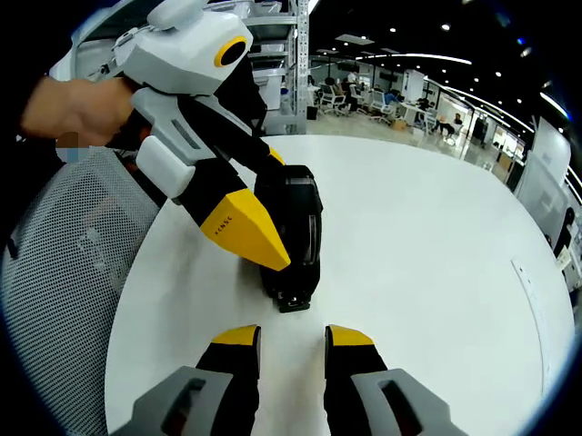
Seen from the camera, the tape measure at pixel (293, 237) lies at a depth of 121 mm.
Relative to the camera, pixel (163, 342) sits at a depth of 119 mm.
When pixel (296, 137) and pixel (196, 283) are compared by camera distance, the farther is pixel (296, 137).
